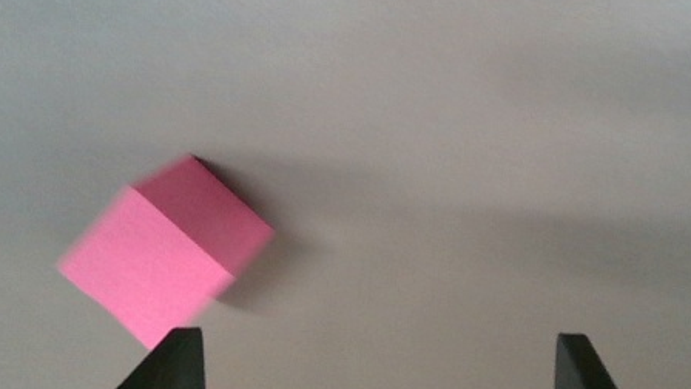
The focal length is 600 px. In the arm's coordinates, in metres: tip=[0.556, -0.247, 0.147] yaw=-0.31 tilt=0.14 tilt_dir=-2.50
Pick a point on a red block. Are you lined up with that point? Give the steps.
Red block: pixel (168, 247)
Spot straight below the gripper: (422, 197)
Gap right in the picture ~ -0.111 m
Gap up in the picture ~ -0.007 m
Picture right, in the arm's axes = (cos(yaw), sin(yaw)) = (cos(-0.31), sin(-0.31)) = (0.952, -0.305)
Picture up, in the arm's axes = (-sin(yaw), cos(yaw)) = (0.305, 0.952)
Move = gap right * picture right + gap up * picture up = -0.111 * (0.952, -0.305) + (-0.007) * (0.305, 0.952) = (-0.108, 0.027) m
Goal = tip + move = (0.556, -0.247) + (-0.108, 0.027) = (0.448, -0.220) m
Distance to move = sqrt((-0.108)**2 + 0.027**2) = 0.111 m
Lined up (within 0.02 m)? 0.111 >= 0.02, so no
